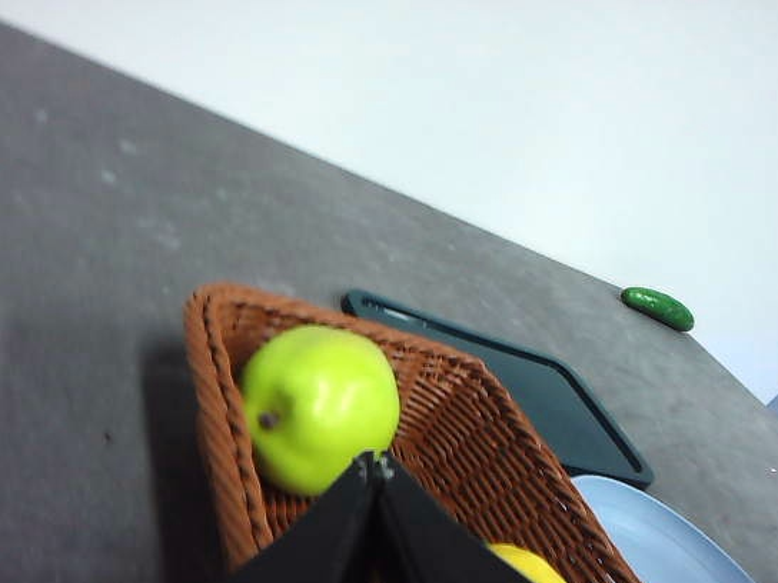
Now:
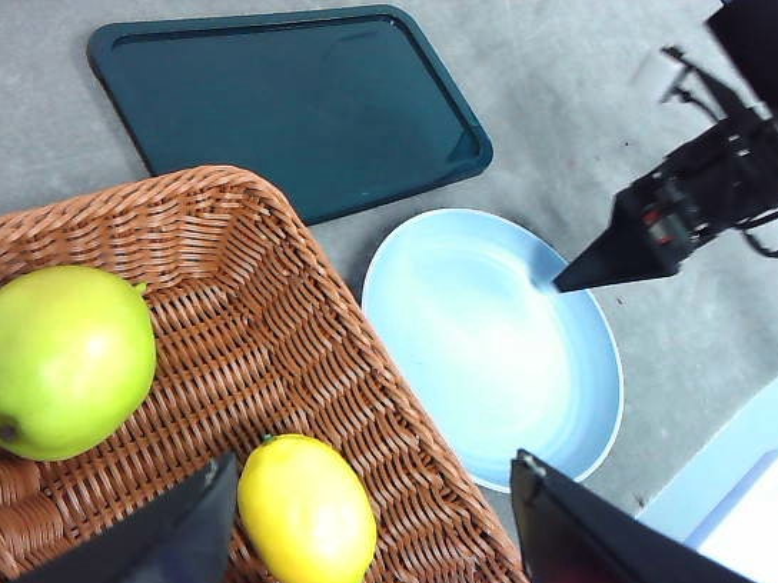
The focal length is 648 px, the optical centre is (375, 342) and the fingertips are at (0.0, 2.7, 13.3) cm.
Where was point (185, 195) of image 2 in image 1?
[424, 354]
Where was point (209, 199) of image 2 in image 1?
[440, 367]
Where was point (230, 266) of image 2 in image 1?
[437, 437]
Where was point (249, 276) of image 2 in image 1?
[453, 450]
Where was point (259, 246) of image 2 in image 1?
[471, 421]
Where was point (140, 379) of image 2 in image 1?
[387, 426]
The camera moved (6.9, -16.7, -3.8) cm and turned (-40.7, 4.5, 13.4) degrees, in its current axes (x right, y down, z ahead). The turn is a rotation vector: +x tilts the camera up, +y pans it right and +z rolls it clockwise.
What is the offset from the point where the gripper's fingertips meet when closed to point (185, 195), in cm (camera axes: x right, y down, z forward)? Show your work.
Match in image 1: (424, 354)
Lens distortion: small
Corrected for the turn = (424, 354) rotated by (40.7, -4.5, -13.4) degrees = (313, -199)
Shift in y = -199 - 195 = -394 px
Pixels from centre = -199 - 342 = -541 px
Depth = (focal length * move down - pixels from centre * move ahead) / shift = (648 * (-16.7) - (-541) * (-3.8)) / (-394) = (-10821.6 - 2055.8) / (-394) = -12877.4 / (-394) = 32.7 cm
Right of the camera = (x - centre x) * depth / focal length = (185 - 375) * 32.7 / 648 = -9.6 cm
Down from the camera = (y - centre y) * depth / focal length = (195 - 342) * 32.7 / 648 = -7.4 cm
Offset = (right, down, depth) - fingertips = (-9.6, -7.4, 32.7) - (0.0, 2.7, 13.3) = (-9.6, -10.1, 19.4) cm
Between the fingers? no
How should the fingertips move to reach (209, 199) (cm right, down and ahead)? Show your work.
Match in image 1: (440, 367)
Lens distortion: small
Corrected for the turn = (440, 367) rotated by (40.7, -4.5, -13.4) degrees = (337, -183)
Shift in y = -183 - 199 = -382 px
Pixels from centre = -183 - 342 = -525 px
Depth = (focal length * move down - pixels from centre * move ahead) / shift = (648 * (-16.7) - (-525) * (-3.8)) / (-382) = (-10821.6 - 1995) / (-382) = -12816.6 / (-382) = 33.6 cm
Right of the camera = (x - centre x) * depth / focal length = (209 - 375) * 33.6 / 648 = -8.6 cm
Down from the camera = (y - centre y) * depth / focal length = (199 - 342) * 33.6 / 648 = -7.4 cm
Offset = (right, down, depth) - fingertips = (-8.6, -7.4, 33.6) - (0.0, 2.7, 13.3) = (-8.6, -10.1, 20.3) cm
Between the fingers? no
